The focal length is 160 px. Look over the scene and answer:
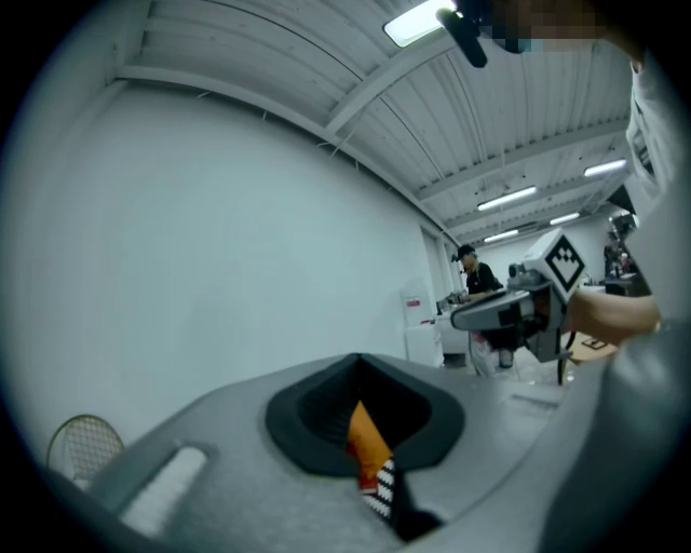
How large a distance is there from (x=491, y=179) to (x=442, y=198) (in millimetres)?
1148

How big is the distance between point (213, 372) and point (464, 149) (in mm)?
3716

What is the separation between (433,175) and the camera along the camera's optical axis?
250.5 centimetres

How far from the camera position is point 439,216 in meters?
3.96

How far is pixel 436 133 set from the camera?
1.64 meters

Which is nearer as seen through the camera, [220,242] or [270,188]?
[220,242]

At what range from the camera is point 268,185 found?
113.3 cm

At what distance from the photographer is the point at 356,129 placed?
161.2 centimetres

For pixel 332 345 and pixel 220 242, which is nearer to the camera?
pixel 220 242

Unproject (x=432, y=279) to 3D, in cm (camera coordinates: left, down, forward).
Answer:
(-182.5, 9.3, 343.4)

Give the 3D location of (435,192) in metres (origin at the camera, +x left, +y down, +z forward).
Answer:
(-1.601, -1.561, 2.695)

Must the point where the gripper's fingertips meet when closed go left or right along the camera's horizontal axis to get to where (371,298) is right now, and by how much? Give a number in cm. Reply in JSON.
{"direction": "right", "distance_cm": 21.0}

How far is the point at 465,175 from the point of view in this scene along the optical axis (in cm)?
226.2

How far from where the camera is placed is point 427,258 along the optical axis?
3115mm

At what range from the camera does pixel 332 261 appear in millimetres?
1421

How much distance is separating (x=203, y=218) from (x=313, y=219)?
2.791 feet

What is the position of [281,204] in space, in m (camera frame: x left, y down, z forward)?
(0.556, -0.563, 1.184)

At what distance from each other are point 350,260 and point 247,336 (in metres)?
1.08

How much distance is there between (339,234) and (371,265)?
1.660 ft

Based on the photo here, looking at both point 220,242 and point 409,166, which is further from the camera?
point 409,166

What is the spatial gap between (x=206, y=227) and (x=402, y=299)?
2.05m

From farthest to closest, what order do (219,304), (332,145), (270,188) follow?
(332,145) → (270,188) → (219,304)

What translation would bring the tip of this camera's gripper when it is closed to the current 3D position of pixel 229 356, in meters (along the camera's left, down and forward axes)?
(0.683, 0.402, 0.616)

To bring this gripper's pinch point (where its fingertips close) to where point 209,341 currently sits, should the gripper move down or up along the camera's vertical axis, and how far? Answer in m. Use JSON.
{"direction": "down", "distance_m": 0.305}

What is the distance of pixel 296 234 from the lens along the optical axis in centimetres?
122.8

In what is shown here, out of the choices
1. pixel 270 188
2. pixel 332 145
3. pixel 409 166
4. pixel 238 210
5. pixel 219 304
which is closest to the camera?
pixel 219 304

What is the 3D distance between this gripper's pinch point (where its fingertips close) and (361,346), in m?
1.44
